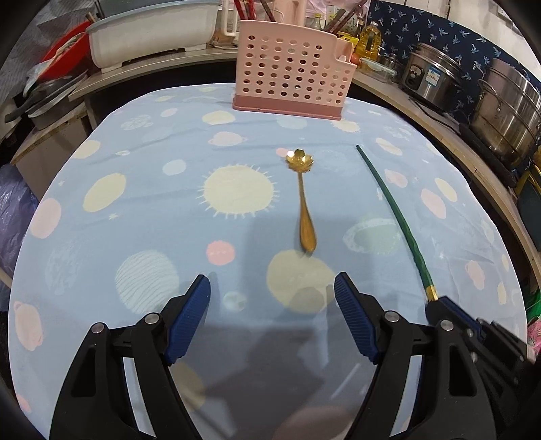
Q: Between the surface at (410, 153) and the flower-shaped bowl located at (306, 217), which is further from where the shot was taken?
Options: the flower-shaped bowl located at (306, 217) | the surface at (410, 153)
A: the surface at (410, 153)
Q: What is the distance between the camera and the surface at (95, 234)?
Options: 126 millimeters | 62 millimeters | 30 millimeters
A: 126 millimeters
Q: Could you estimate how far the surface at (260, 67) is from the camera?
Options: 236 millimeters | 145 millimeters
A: 236 millimeters
